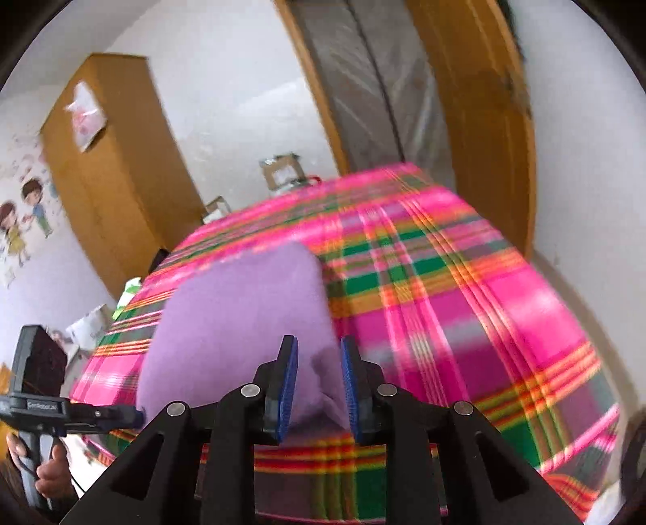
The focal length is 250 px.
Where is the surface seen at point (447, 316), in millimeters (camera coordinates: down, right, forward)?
(34, 111, 200)

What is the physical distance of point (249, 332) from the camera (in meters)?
0.200

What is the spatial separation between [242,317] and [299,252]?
10.6 cm

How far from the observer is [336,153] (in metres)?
1.362

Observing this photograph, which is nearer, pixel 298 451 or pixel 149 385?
pixel 298 451

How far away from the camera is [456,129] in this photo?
3.952ft

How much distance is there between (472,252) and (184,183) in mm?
1669

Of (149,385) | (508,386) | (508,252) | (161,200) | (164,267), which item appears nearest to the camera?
(508,386)

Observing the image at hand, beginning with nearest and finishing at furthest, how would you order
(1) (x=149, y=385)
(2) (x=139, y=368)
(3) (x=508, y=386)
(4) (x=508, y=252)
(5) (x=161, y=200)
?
1. (3) (x=508, y=386)
2. (1) (x=149, y=385)
3. (4) (x=508, y=252)
4. (2) (x=139, y=368)
5. (5) (x=161, y=200)

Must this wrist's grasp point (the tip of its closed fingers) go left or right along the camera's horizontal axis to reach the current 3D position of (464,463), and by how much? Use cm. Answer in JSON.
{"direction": "right", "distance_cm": 3.6}

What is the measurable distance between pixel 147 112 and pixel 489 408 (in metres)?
1.875

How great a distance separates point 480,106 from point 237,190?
151.5cm

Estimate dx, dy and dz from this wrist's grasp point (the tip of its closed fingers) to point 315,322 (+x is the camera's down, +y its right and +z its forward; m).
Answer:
(-0.002, -0.006, 0.061)

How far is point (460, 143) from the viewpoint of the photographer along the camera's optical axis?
48.88 inches

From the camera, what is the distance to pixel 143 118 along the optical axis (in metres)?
0.979

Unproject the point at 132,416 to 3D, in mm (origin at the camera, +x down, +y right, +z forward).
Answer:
(126, -172, 150)

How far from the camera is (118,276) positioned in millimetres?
1271

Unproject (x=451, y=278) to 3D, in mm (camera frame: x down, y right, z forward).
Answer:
(0, 134, 236)

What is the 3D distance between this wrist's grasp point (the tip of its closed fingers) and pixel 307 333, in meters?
0.055

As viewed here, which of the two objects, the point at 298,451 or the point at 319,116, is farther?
the point at 319,116

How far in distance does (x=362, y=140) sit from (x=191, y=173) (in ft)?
3.985

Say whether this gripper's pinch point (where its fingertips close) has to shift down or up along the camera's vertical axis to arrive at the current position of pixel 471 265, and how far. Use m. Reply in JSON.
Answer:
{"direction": "up", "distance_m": 0.050}

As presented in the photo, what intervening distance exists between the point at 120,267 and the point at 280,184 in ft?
3.870

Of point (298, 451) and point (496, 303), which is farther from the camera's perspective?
point (496, 303)

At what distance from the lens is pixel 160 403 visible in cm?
15.8

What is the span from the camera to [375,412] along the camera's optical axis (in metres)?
0.073

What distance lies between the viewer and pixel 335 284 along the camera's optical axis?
0.292 meters
